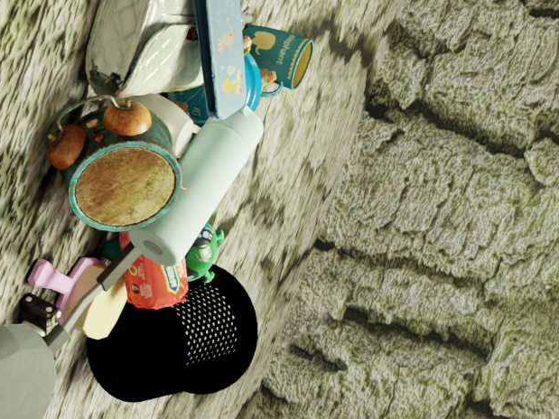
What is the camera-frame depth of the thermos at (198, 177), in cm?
93.0
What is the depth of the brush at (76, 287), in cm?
97.4
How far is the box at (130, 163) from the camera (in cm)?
96.7
